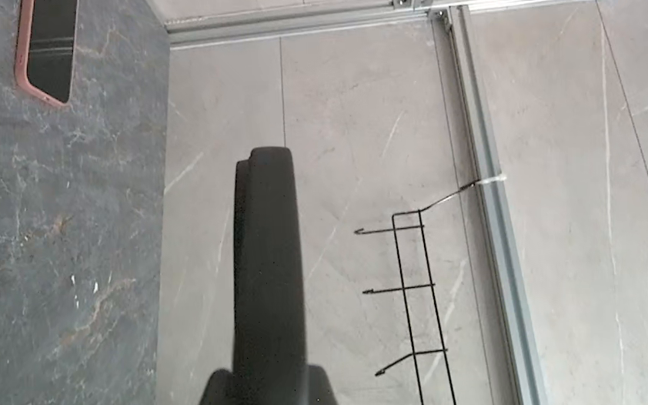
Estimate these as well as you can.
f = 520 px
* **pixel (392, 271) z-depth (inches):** 30.4
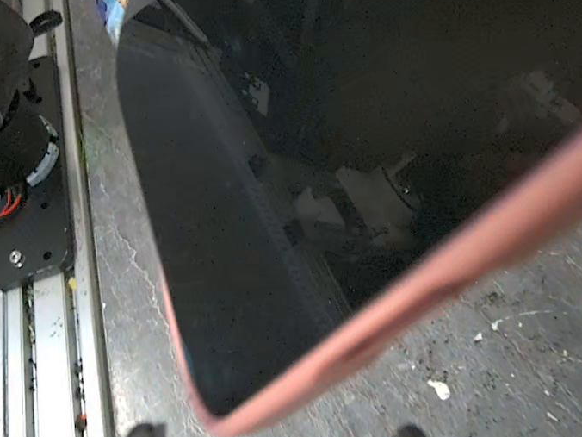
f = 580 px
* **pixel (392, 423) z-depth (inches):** 13.8
